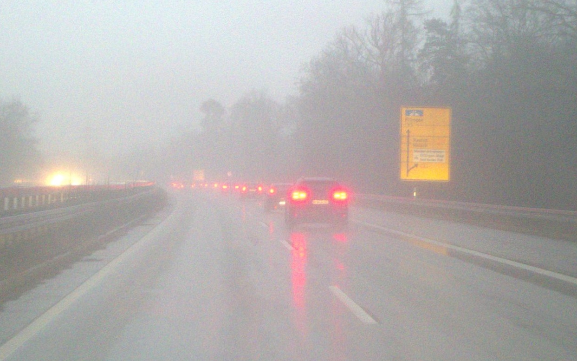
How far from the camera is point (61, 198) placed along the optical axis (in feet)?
125

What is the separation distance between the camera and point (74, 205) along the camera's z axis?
41177 millimetres

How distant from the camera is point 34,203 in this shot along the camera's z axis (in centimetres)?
3266

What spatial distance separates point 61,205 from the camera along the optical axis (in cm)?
3808

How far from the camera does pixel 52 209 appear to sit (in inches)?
1418

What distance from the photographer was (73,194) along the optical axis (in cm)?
4095

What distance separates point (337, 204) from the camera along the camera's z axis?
4823 cm

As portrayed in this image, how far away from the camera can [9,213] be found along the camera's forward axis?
2892 centimetres
